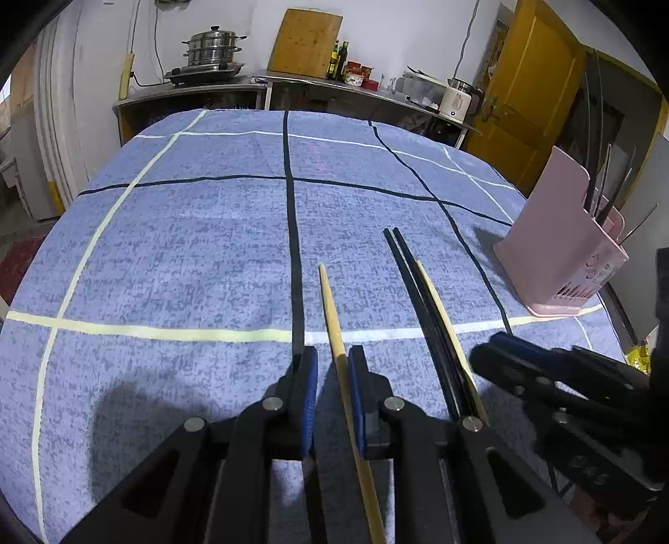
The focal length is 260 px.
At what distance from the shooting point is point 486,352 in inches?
4.61

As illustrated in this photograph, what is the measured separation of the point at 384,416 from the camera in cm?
7.3

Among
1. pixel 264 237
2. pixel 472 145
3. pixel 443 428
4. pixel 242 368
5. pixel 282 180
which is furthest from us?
pixel 472 145

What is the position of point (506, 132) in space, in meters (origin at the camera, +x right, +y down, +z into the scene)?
(1.090, -0.967, 1.100)

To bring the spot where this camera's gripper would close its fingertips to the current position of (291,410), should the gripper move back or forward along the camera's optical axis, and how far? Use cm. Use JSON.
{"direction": "back", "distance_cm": 5.4}

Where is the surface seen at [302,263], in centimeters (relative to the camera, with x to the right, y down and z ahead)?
(-1.8, -1.6, 16.5)

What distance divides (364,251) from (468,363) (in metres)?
0.106

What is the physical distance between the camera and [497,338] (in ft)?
0.428

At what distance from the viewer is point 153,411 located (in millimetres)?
88

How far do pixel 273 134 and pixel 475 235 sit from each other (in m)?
0.291

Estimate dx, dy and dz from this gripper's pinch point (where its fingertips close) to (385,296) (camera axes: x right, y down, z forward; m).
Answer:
(0.035, -0.029, 0.031)

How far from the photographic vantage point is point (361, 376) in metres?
0.093

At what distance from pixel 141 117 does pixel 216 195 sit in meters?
1.267

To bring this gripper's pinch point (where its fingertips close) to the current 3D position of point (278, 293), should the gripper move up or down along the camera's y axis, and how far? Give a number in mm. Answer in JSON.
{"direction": "up", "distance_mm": 32}

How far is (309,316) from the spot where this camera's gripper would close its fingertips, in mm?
25

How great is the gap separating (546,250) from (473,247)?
76 mm

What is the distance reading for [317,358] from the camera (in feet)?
0.415

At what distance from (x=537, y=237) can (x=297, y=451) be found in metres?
0.254

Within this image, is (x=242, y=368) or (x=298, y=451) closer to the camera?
(x=298, y=451)

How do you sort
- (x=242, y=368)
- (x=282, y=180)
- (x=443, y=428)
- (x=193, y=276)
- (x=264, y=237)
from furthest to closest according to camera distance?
(x=282, y=180) → (x=264, y=237) → (x=193, y=276) → (x=242, y=368) → (x=443, y=428)

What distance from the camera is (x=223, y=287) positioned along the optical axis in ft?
0.460

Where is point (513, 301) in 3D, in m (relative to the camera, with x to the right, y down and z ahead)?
(0.163, 0.012, 0.188)

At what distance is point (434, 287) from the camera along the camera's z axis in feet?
0.583

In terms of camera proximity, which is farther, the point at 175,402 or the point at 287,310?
the point at 287,310

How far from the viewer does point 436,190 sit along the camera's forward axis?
0.936 feet

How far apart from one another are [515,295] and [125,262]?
1.045 feet

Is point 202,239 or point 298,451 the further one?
point 202,239
